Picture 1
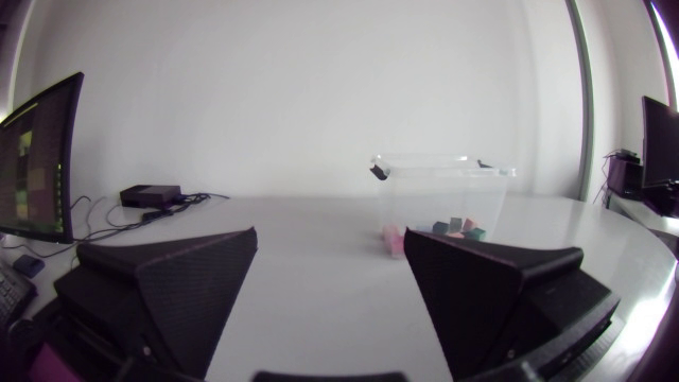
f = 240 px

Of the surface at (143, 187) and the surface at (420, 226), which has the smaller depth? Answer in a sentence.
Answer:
Between the surface at (420, 226) and the surface at (143, 187), the nearer to the camera turns out to be the surface at (420, 226).
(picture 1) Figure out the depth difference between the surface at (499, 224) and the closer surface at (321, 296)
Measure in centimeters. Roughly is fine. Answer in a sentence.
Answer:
The camera's distance to the surface at (499, 224) is greater than its distance to the surface at (321, 296) by 20 centimeters.
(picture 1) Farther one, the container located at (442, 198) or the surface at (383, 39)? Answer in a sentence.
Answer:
Of the two, the container located at (442, 198) and the surface at (383, 39), the farther is the surface at (383, 39).
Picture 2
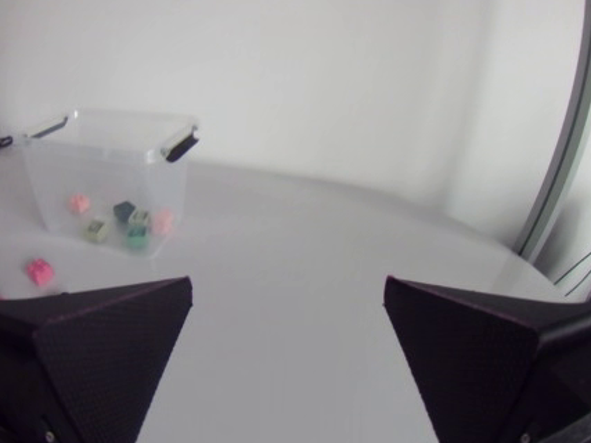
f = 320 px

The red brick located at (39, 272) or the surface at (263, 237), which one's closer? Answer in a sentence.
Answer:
Measured from the camera, the closer of the surface at (263, 237) and the red brick located at (39, 272) is the red brick located at (39, 272).
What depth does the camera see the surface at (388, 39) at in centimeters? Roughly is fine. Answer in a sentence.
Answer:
The estimated depth of the surface at (388, 39) from the camera is 61 centimeters.
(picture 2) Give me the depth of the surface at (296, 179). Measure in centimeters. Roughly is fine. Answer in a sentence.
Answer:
Relative to the camera, the surface at (296, 179) sits at a depth of 77 centimeters.
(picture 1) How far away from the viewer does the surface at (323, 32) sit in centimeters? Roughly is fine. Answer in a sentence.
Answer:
The camera depth at the surface at (323, 32) is 70 centimeters.
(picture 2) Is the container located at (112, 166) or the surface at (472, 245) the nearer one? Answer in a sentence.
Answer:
The container located at (112, 166) and the surface at (472, 245) differ in depth, and the closer of them is the container located at (112, 166).
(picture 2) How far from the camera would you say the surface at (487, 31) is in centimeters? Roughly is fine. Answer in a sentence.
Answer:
The surface at (487, 31) sits 57 centimeters from the camera.
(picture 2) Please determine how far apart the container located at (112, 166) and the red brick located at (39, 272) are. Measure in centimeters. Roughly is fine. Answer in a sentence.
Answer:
The container located at (112, 166) and the red brick located at (39, 272) sit about 19 centimeters from each other.
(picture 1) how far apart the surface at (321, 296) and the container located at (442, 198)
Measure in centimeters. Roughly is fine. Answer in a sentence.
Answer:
The distance of the surface at (321, 296) from the container located at (442, 198) is about 26 centimeters.
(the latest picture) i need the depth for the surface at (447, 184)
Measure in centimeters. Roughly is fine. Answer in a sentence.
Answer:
The camera depth at the surface at (447, 184) is 79 centimeters.
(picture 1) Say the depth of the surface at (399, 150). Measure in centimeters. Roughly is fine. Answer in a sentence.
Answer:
The camera depth at the surface at (399, 150) is 79 centimeters.
